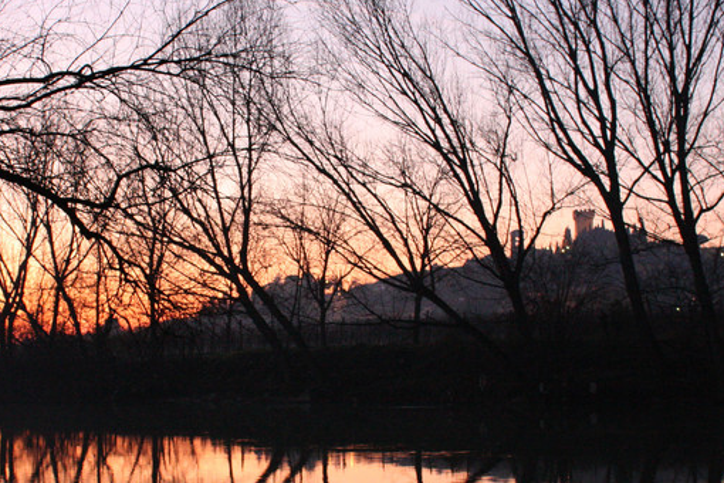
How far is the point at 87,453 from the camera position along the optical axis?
15.5 metres

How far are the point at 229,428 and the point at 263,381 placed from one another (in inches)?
386

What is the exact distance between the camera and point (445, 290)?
3569 cm

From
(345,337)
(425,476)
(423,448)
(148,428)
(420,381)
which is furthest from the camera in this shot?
(345,337)

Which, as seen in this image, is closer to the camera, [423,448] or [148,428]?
[423,448]

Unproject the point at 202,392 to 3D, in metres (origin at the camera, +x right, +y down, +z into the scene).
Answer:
(-4.72, 4.47, 30.18)

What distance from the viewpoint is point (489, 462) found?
42.1 ft

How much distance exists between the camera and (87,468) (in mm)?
13475

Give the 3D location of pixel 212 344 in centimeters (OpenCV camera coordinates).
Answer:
(-87, 60, 596)

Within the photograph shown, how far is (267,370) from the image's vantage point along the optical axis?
30444 mm

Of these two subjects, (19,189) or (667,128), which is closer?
(19,189)

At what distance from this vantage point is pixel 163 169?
5.72 meters

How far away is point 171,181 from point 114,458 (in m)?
9.99

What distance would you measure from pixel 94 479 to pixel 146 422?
33.9 ft

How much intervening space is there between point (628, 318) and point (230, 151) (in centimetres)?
2232

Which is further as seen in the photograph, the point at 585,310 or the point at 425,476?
the point at 585,310

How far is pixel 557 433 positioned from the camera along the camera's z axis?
54.3ft

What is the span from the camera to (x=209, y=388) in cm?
3023

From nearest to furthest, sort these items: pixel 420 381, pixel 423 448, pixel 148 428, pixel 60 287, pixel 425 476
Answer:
pixel 60 287 → pixel 425 476 → pixel 423 448 → pixel 148 428 → pixel 420 381

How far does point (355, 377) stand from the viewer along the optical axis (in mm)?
27763

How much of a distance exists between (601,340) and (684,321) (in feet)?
8.16

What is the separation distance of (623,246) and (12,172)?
18149 millimetres

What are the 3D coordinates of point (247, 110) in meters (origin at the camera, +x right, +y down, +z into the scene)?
(-0.71, -0.81, 6.45)
